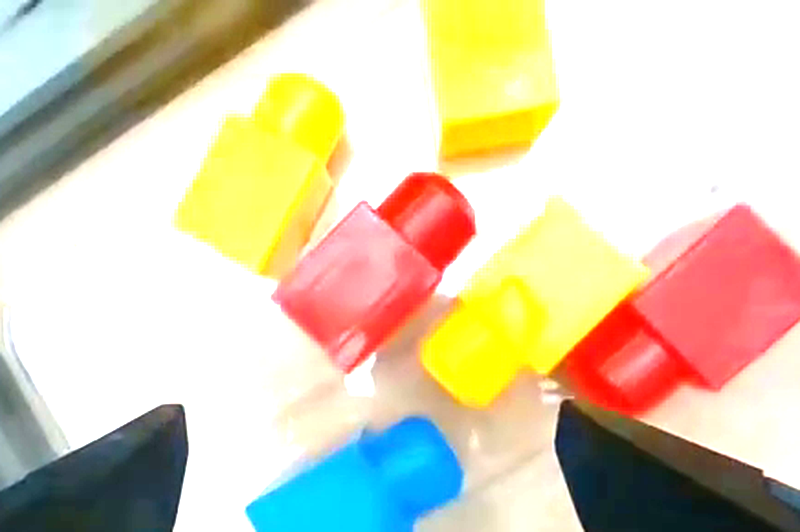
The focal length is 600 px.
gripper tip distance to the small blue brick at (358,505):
7 centimetres
